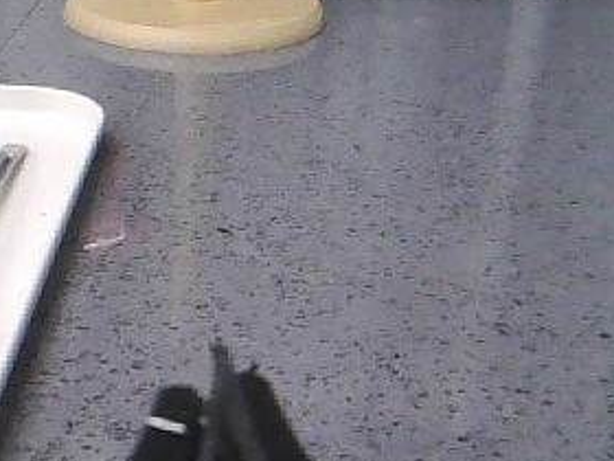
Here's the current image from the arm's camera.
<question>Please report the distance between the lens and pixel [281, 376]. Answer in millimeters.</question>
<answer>~296 mm.</answer>
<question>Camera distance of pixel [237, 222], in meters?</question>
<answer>~0.378 m.</answer>
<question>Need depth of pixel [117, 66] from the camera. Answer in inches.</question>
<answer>~20.8 in.</answer>
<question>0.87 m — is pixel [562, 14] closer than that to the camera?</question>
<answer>Yes.</answer>
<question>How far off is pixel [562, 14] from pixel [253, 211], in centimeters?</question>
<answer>~35.2 cm.</answer>
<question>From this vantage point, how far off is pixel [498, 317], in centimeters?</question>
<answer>~33.4 cm.</answer>
